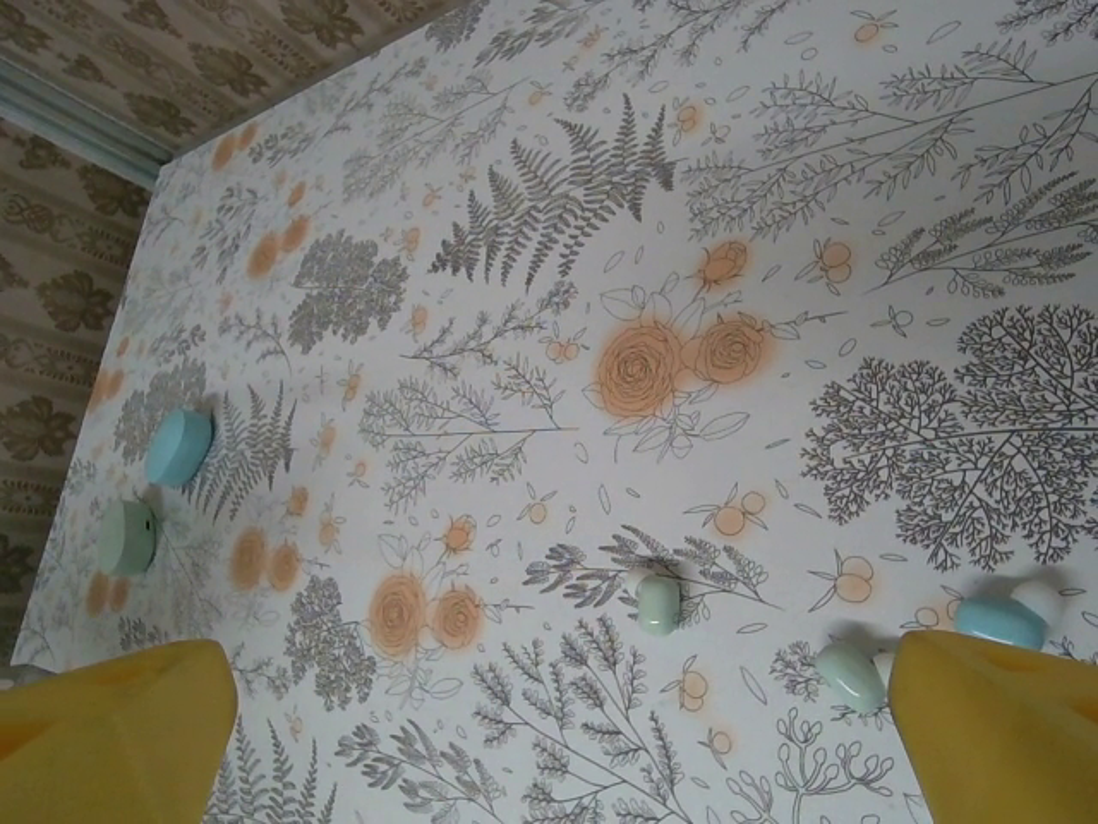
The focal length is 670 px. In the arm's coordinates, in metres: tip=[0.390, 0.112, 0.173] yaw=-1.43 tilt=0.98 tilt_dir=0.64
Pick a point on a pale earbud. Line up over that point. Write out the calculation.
Pale earbud: pixel (850, 670)
Going straight down, the gripper lands at: (840, 667)
Gap right in the picture ≈ 0.003 m
Gap up in the picture ≈ 0.000 m
Picture right, in the arm's axes = (cos(yaw), sin(yaw)) = (cos(-1.43), sin(-1.43)) = (0.140, -0.990)
Picture up, in the arm's axes = (-sin(yaw), cos(yaw)) = (0.990, 0.140)
Move = gap right × picture right + gap up × picture up = 0.003 × (0.140, -0.990) + 0.000 × (0.990, 0.140) = (0.000, -0.003) m
New position = tip + move = (0.390, 0.112) + (0.000, -0.003) = (0.390, 0.109) m
Distance to move = √(0.000² + (-0.003)²) = 0.003 m
Lined up before moving (within 0.02 m)? 0.003 < 0.02, so yes
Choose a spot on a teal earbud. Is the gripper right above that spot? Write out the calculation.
Teal earbud: pixel (1001, 622)
Going straight down, the gripper lands at: (840, 667)
Gap right in the picture ≈ 0.046 m
Gap up in the picture ≈ 0.011 m
Picture right, in the arm's axes = (cos(yaw), sin(yaw)) = (cos(-1.43), sin(-1.43)) = (0.140, -0.990)
Picture up, in the arm's axes = (-sin(yaw), cos(yaw)) = (0.990, 0.140)
Move = gap right × picture right + gap up × picture up = 0.046 × (0.140, -0.990) + 0.011 × (0.990, 0.140) = (0.017, -0.044) m
New position = tip + move = (0.390, 0.112) + (0.017, -0.044) = (0.407, 0.068) m
Distance to move = √(0.017² + (-0.044)²) = 0.047 m
Lined up (within 0.02 m)? 0.047 ≥ 0.02, so no
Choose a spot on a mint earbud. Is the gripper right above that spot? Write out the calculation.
Mint earbud: pixel (657, 601)
Going straight down, the gripper lands at: (840, 667)
Gap right in the picture ≈ -0.060 m
Gap up in the picture ≈ 0.025 m
Picture right, in the arm's axes = (cos(yaw), sin(yaw)) = (cos(-1.43), sin(-1.43)) = (0.140, -0.990)
Picture up, in the arm's axes = (-sin(yaw), cos(yaw)) = (0.990, 0.140)
Move = gap right × picture right + gap up × picture up = -0.060 × (0.140, -0.990) + 0.025 × (0.990, 0.140) = (0.016, 0.063) m
New position = tip + move = (0.390, 0.112) + (0.016, 0.063) = (0.406, 0.175) m
Distance to move = √(0.016² + 0.063²) = 0.065 m
Lined up (within 0.02 m)? 0.065 ≥ 0.02, so no
